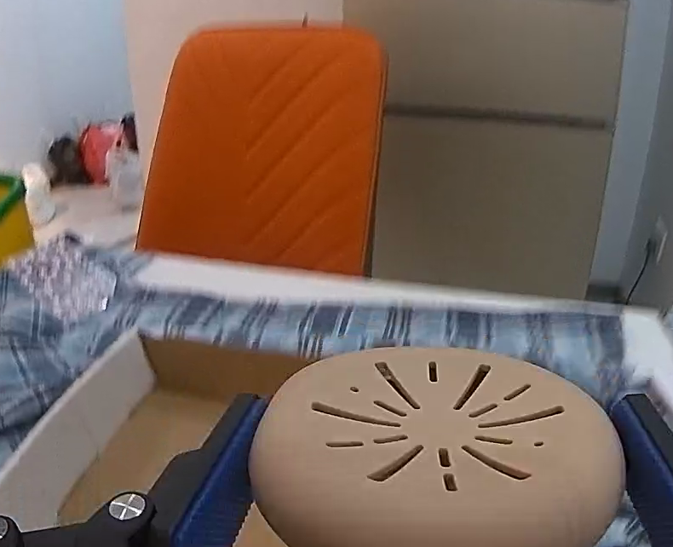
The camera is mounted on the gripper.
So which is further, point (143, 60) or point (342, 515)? point (143, 60)
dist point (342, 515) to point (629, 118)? 154.0 centimetres
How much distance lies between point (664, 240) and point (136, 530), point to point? 138.2 centimetres
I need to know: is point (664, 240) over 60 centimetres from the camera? yep
